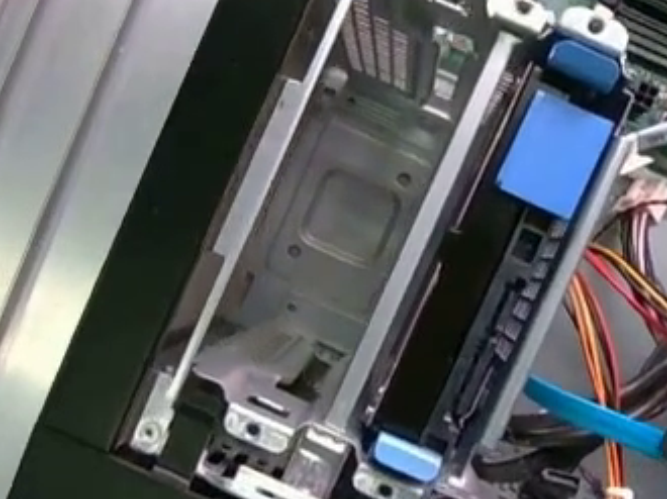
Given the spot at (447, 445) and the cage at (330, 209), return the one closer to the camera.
The spot at (447, 445).
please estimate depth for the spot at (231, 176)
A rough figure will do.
18 centimetres.
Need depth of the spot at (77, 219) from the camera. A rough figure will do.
37 centimetres.
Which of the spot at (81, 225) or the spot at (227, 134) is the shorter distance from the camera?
The spot at (227, 134).
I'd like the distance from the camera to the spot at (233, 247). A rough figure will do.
19 centimetres.
